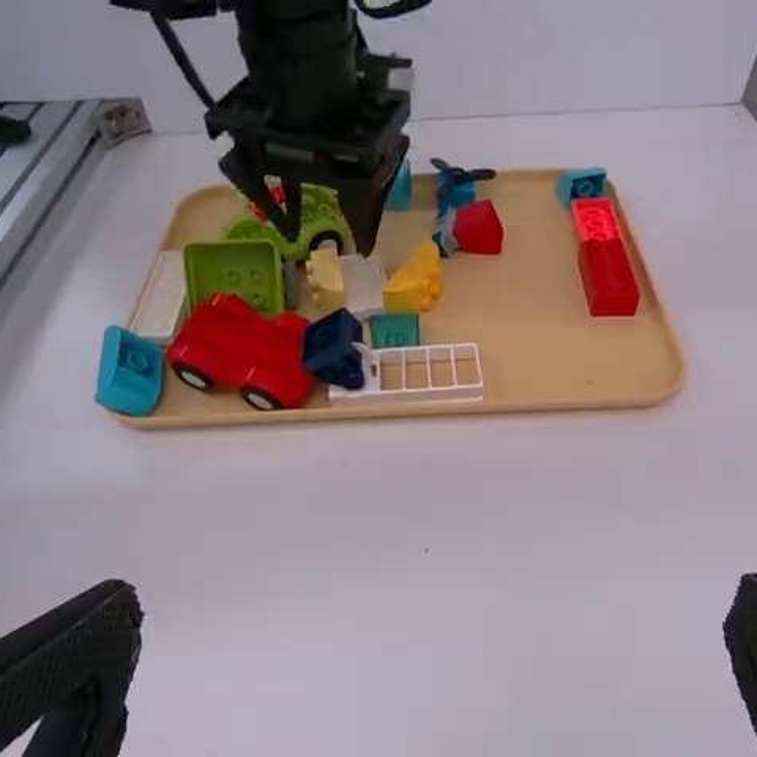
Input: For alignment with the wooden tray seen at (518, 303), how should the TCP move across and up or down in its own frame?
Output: right by 59 mm, down by 72 mm
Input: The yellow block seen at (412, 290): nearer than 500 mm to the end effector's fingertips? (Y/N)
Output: Y
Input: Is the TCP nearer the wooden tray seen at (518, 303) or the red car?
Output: the red car
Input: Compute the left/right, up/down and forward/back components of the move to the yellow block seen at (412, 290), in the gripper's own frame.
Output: left by 17 mm, down by 55 mm, forward by 342 mm
